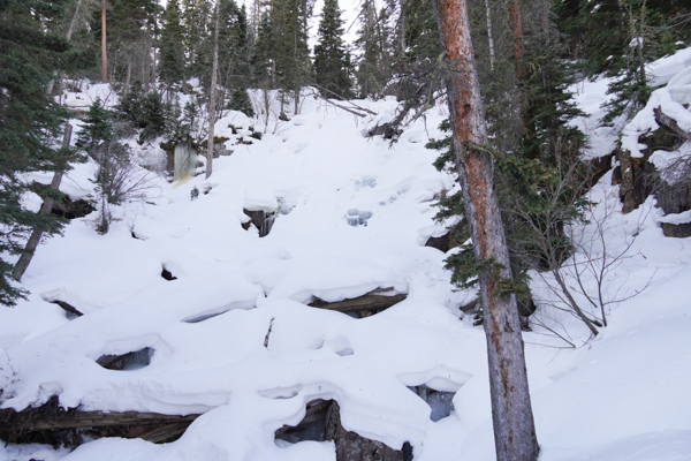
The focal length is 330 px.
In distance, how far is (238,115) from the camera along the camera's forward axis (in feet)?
78.0

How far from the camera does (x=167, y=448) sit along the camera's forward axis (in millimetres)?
4902

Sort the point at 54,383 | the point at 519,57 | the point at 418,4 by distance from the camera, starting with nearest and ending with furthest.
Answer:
the point at 418,4 < the point at 54,383 < the point at 519,57

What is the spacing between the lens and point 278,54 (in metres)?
28.3

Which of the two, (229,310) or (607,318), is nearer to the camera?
(607,318)

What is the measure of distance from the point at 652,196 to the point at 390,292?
7.09 m

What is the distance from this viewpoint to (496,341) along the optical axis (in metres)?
3.41

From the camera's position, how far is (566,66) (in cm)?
883

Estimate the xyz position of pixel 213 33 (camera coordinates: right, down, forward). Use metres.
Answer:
(-7.47, -11.13, 18.75)

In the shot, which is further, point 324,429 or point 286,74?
point 286,74

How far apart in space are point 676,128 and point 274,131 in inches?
865

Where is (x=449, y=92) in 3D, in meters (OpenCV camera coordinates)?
(1.15, -1.52, 3.65)

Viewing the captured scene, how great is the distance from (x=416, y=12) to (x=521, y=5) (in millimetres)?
7682

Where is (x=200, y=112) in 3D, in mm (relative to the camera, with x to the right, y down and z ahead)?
(-9947, -8124, 22766)

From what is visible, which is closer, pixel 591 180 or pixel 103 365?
pixel 103 365

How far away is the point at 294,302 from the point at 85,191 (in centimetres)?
1091

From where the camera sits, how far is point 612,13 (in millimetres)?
14602

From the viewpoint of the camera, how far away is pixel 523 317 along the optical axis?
704 cm

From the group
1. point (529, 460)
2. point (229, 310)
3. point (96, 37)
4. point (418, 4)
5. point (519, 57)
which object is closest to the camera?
point (529, 460)

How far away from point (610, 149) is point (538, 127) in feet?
9.89

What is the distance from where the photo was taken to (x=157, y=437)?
5387 millimetres

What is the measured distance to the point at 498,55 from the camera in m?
9.86

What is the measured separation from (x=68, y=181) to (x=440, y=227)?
14132mm
